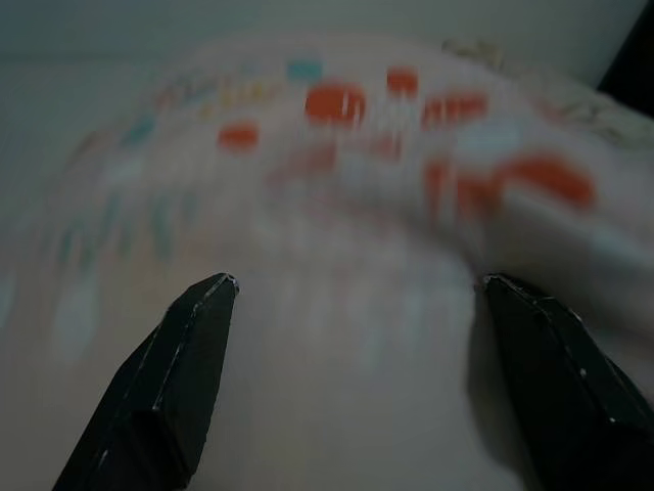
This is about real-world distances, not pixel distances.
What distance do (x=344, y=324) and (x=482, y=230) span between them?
45 mm

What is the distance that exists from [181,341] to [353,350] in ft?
0.151

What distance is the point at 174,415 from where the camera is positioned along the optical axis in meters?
0.071

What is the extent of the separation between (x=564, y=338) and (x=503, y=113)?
6.6 centimetres

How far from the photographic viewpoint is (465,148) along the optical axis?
0.381 ft

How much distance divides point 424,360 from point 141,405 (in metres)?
0.066

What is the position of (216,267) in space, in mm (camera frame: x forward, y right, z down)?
(125, -35, 7)

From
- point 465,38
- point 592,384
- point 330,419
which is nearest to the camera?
point 592,384

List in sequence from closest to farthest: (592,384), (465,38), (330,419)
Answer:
(592,384)
(330,419)
(465,38)

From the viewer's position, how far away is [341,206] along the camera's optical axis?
129 mm

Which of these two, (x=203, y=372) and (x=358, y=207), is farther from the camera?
(x=358, y=207)

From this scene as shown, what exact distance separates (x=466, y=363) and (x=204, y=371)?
62 mm

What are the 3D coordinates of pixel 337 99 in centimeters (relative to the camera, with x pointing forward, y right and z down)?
(15.3, 0.2, -5.2)

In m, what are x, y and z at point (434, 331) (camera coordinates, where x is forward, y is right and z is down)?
(0.109, 0.027, 0.023)

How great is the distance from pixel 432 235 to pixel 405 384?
4.3 cm

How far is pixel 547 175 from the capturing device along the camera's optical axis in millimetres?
100

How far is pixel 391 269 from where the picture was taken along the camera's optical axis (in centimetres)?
11.9

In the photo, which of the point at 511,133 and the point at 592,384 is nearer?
the point at 592,384

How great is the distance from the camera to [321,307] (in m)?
0.116

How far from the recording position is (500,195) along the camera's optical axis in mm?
107

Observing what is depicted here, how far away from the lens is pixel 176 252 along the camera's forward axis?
0.128m

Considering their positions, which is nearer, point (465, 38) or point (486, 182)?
point (486, 182)

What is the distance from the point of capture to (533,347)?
87 mm
